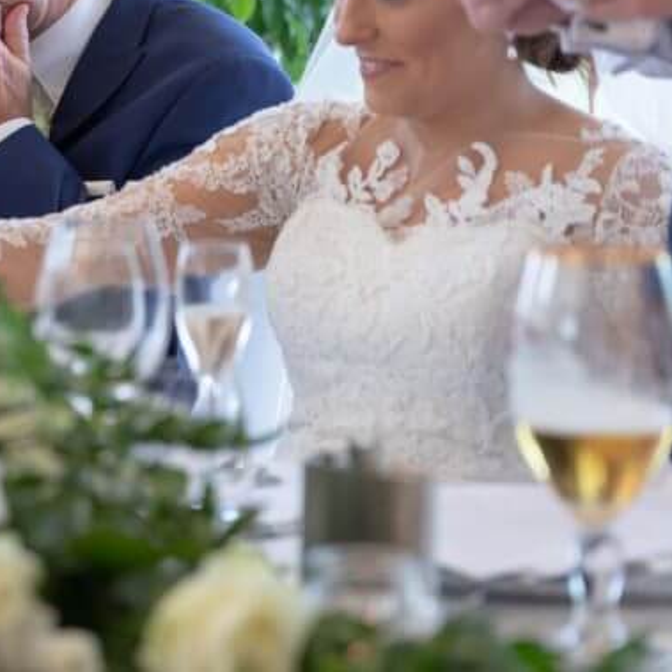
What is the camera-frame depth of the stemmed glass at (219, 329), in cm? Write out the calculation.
Edge pixels: (215, 239), (210, 415)
Physical size parallel to the image plane: about 12.9 cm
Size in pixels = sqrt((215 - 210)^2 + (415 - 239)^2) = 176 px
Focal length: about 4780 px
Distance = focal length * physical size / size in pixels = 4780 * 12.9 / 176 = 350.4 cm
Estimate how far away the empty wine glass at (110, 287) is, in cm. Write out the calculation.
Edge pixels: (136, 218), (137, 378)
Physical size parallel to the image plane: about 11.1 cm
Size in pixels = sqrt((137 - 136)^2 + (378 - 218)^2) = 160 px
Distance = focal length * physical size / size in pixels = 4780 * 11.1 / 160 = 331.6 cm
